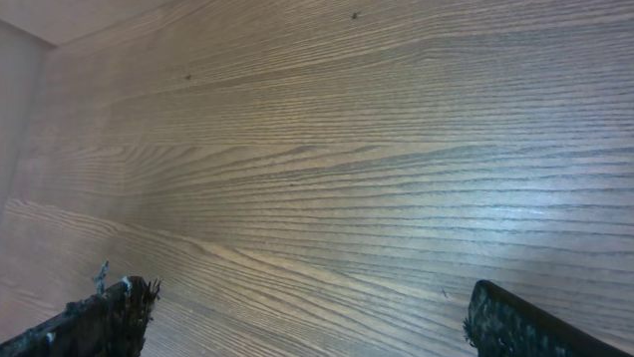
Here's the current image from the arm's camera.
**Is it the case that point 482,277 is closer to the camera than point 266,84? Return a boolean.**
true

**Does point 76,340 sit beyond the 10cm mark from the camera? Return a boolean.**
false

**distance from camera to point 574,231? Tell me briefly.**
Along the camera's viewing axis, point 574,231 is 21.9cm out.

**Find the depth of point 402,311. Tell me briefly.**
Along the camera's viewing axis, point 402,311 is 26.5cm out.

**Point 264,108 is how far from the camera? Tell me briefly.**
The distance from the camera to point 264,108 is 38.6cm.

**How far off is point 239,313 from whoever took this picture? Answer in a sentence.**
As far as I can tell, point 239,313 is 34.8cm from the camera.

